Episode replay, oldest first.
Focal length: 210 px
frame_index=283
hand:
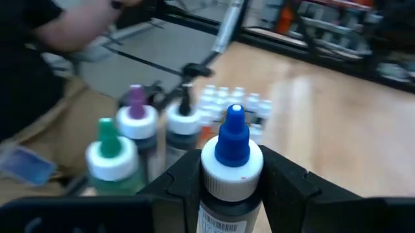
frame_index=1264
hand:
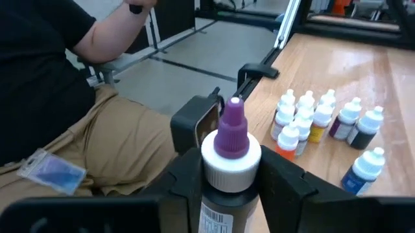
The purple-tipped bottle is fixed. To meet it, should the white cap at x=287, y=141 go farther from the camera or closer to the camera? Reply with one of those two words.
Closer
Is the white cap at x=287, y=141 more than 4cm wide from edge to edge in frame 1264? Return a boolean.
False
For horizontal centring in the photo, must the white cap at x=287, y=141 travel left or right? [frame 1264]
Left
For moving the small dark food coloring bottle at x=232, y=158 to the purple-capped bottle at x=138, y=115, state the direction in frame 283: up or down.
Up
